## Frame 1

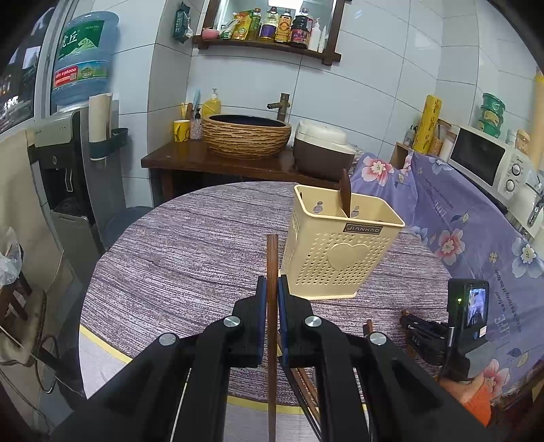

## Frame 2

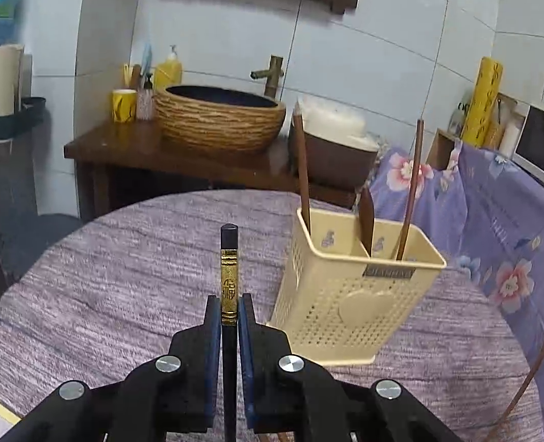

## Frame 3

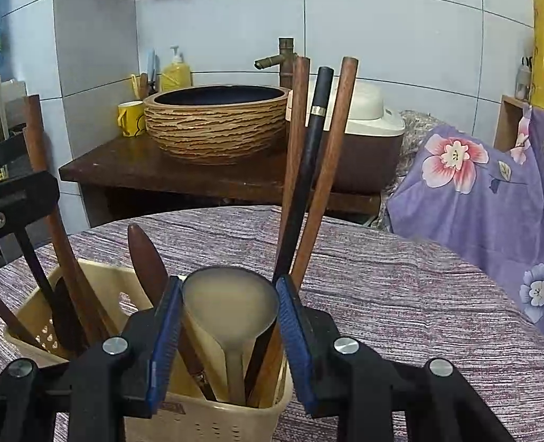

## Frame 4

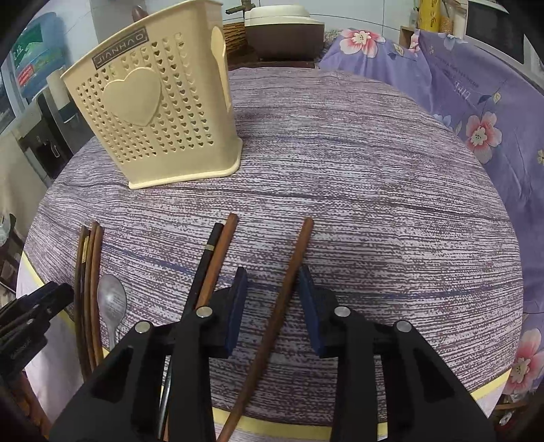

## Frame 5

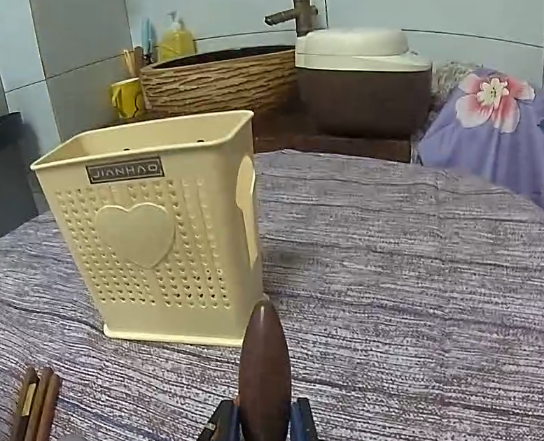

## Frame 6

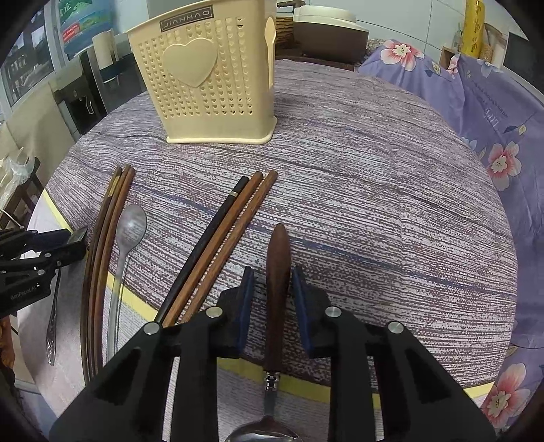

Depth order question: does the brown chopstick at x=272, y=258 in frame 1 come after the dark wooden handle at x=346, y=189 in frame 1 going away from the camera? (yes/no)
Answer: no
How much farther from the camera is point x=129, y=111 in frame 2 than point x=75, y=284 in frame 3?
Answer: 782 mm
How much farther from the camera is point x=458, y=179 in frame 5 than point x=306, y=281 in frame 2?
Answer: 275 mm
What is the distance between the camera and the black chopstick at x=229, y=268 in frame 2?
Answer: approximately 113 mm
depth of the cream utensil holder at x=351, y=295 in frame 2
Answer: approximately 259 mm
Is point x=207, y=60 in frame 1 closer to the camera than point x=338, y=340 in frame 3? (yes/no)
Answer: no
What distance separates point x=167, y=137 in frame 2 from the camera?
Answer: approximately 809 mm
